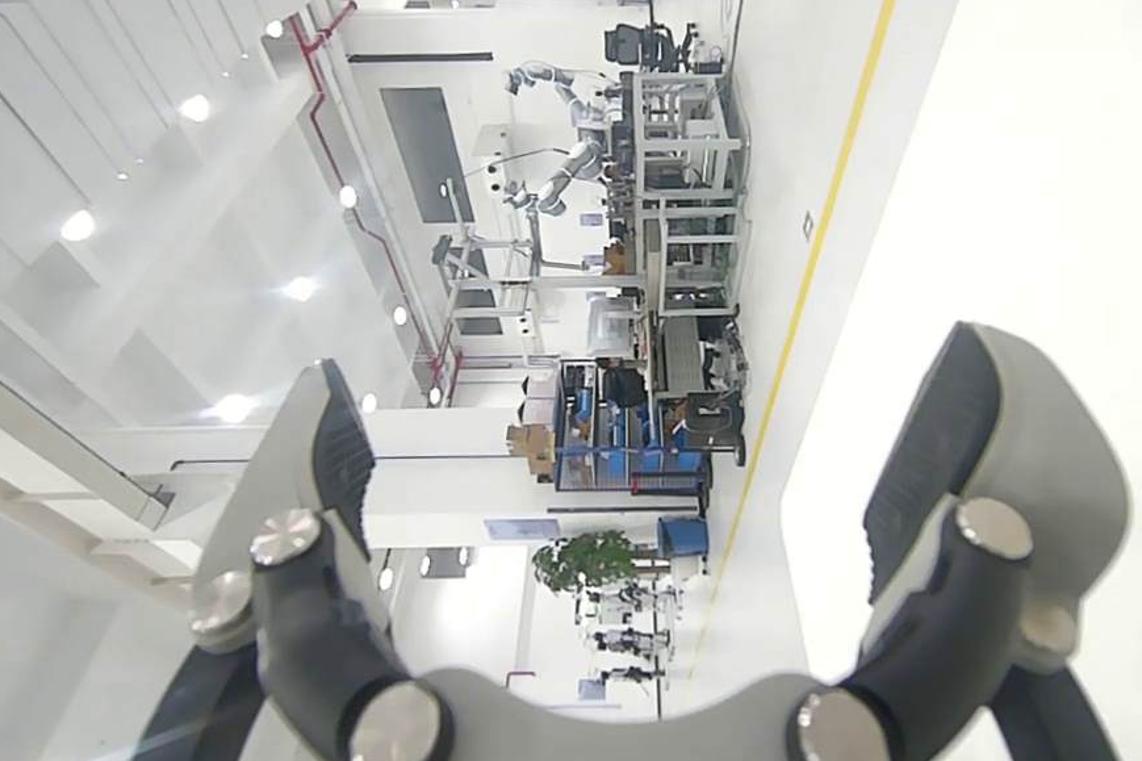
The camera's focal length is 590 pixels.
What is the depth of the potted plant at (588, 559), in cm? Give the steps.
Physical span: about 108.1 cm
Edges: (536, 571), (632, 550)
Span in pixels = sqrt((632 - 536)^2 + (571 - 550)^2) = 98 px
Distance = focal length * physical span / span in pixels = 590 * 108.1 / 98 = 650.8 cm
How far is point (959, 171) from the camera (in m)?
0.450
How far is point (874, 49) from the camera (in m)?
2.161
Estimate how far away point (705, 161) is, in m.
4.362
